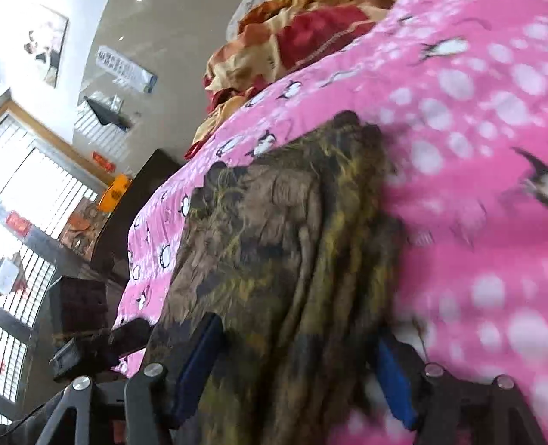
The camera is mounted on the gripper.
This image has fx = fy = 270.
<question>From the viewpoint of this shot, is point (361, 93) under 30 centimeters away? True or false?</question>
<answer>true</answer>
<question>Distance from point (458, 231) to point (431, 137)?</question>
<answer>The 3D distance between point (431, 137) and point (458, 231) comes to 7 centimeters.</answer>
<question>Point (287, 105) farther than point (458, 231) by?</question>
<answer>Subtracting the depth of point (458, 231) from that of point (287, 105) gives 21 centimeters.</answer>
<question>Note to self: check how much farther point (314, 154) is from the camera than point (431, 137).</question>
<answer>The front-to-back separation from point (431, 137) back to point (314, 154) is 4 centimeters.</answer>
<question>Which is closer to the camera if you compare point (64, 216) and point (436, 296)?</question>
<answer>Between point (64, 216) and point (436, 296), the one closer to the camera is point (436, 296).</answer>
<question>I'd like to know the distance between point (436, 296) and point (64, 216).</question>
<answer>The estimated distance from point (64, 216) to point (436, 296) is 272 centimeters.</answer>
